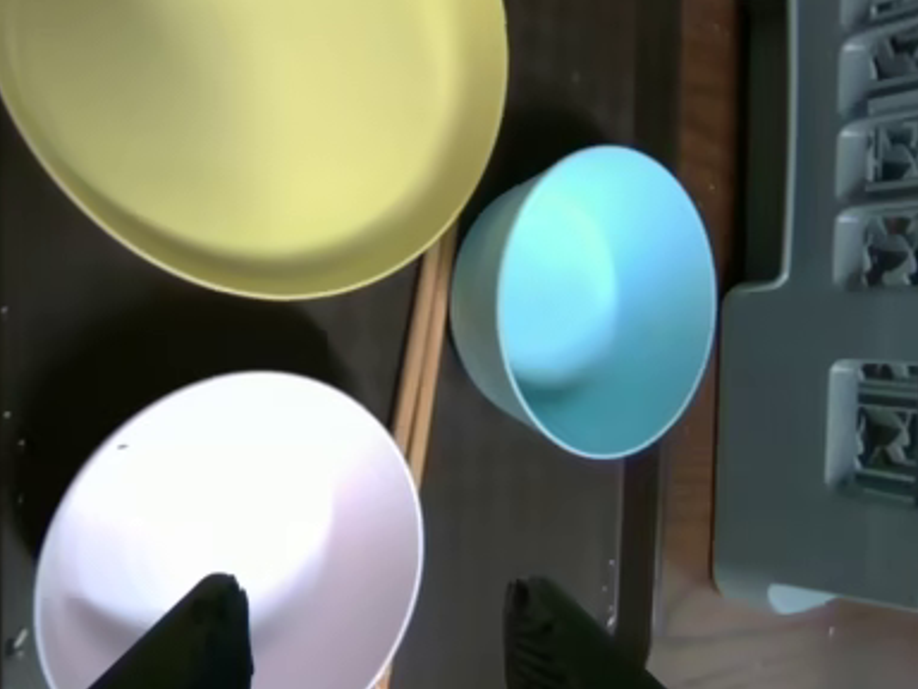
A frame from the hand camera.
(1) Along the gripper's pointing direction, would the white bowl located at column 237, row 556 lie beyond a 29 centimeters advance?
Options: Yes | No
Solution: No
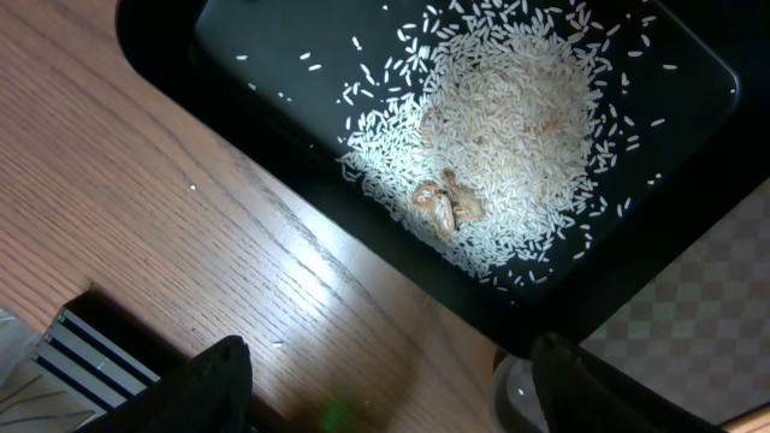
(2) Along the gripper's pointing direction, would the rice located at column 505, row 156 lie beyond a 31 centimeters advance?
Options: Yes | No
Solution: No
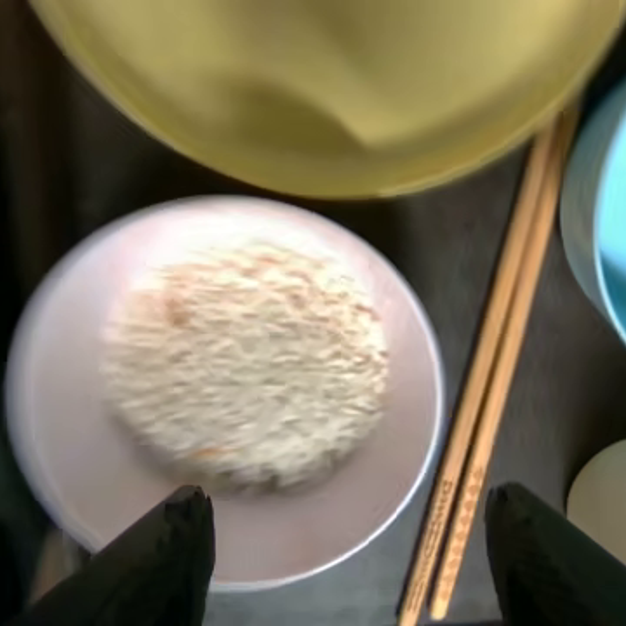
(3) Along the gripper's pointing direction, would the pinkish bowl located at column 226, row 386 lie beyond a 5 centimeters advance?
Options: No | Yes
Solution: Yes
